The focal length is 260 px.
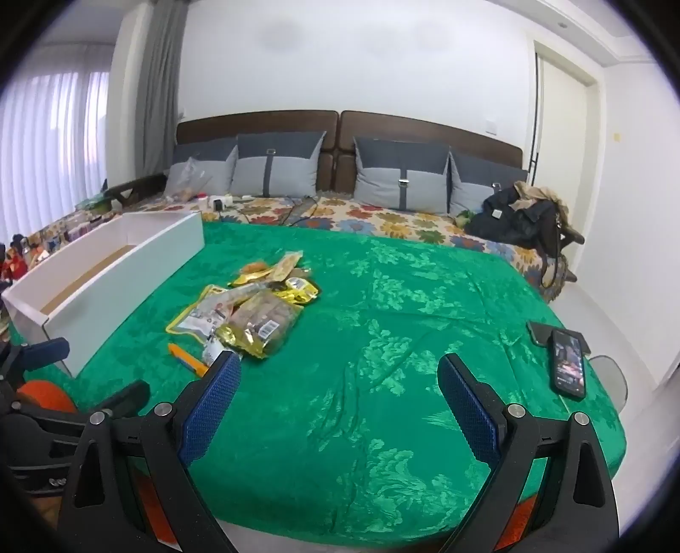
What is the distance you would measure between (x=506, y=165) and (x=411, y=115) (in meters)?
0.73

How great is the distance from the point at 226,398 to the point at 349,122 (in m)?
1.71

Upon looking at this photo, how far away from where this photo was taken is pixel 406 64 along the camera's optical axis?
1.25 metres

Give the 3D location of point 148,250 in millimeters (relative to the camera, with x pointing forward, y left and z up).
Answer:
(412, 364, 61)

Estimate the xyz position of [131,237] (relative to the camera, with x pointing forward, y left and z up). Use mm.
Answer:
(621, 631, 136)

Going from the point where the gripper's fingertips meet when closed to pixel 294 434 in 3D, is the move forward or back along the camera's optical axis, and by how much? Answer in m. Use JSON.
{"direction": "forward", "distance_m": 0.113}

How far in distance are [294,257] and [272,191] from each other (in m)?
1.10

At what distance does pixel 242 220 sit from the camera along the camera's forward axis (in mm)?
1093

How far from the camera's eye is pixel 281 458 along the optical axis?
0.21m

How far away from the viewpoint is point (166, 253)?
475 millimetres

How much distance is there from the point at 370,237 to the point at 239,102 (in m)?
1.56

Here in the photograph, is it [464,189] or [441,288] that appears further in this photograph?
[464,189]

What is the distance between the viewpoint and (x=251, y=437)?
232 millimetres

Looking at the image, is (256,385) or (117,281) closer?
(256,385)

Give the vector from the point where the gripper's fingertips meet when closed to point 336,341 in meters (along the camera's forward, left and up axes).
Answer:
(0.250, 0.000, -0.051)

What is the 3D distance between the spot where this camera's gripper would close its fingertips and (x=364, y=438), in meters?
0.18

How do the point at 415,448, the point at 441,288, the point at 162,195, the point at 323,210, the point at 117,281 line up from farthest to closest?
the point at 162,195 > the point at 323,210 > the point at 441,288 > the point at 117,281 > the point at 415,448

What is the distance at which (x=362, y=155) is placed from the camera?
1416mm

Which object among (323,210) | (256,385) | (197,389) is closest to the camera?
(197,389)

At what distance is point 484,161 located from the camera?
4.374ft

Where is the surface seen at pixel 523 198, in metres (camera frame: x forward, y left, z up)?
(1.179, -1.078, 0.477)

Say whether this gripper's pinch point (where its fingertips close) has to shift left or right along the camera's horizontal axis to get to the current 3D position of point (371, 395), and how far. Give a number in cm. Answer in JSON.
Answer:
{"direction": "right", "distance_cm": 4.1}

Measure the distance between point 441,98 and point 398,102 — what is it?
309 mm

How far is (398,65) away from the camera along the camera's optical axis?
126.6 centimetres

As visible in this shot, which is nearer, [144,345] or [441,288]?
[144,345]

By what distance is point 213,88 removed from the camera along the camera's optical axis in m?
1.44

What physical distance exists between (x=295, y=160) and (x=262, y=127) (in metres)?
0.42
